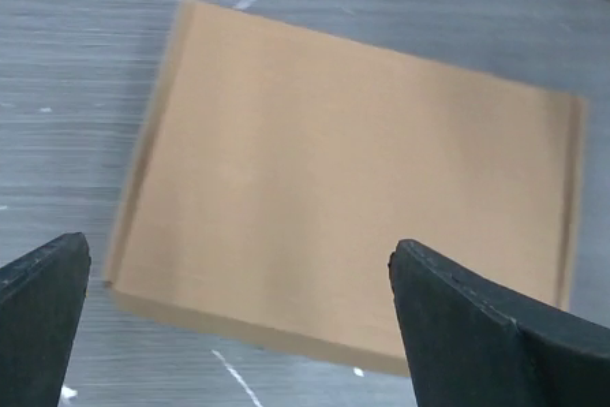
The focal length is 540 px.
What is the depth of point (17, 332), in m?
0.105
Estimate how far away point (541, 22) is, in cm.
41.5
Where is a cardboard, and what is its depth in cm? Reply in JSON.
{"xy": [300, 149], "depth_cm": 31.4}
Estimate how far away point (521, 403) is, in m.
0.079
